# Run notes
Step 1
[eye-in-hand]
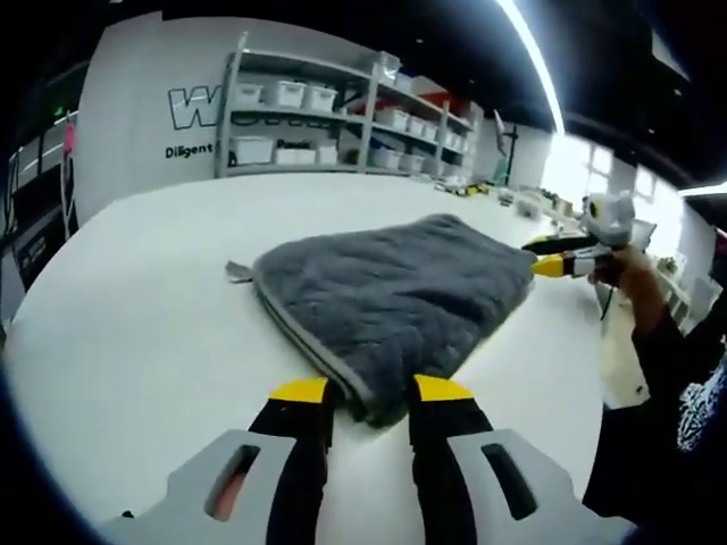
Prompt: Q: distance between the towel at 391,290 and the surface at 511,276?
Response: 15.8 cm

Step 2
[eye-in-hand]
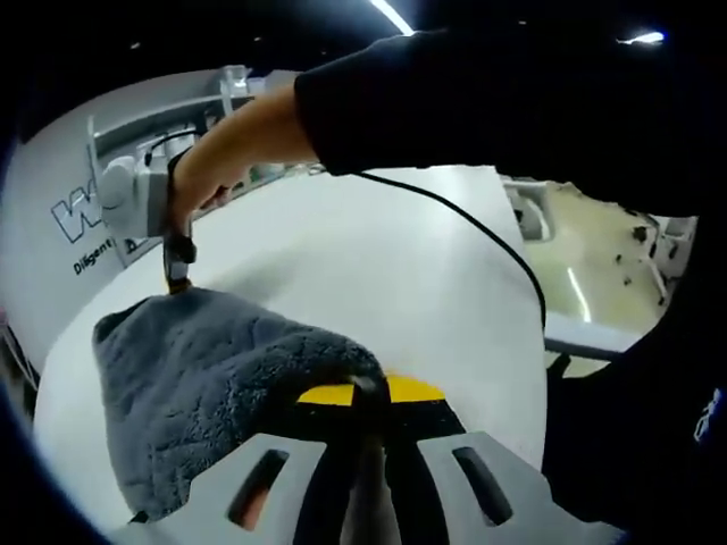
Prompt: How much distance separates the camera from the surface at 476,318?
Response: 15.0 cm

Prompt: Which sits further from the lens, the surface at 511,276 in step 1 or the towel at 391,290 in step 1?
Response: the surface at 511,276 in step 1

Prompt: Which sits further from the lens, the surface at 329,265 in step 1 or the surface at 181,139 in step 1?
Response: the surface at 181,139 in step 1

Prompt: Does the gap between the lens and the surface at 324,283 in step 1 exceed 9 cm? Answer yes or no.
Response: yes

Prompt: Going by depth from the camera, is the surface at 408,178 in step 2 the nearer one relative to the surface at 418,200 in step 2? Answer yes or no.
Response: no

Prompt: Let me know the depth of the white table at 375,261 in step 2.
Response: 24.4 cm

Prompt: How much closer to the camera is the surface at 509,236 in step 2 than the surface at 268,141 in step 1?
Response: 191.5 cm

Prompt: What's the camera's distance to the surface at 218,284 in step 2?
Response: 27.8 cm

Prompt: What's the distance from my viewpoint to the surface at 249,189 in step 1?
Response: 62.7 cm

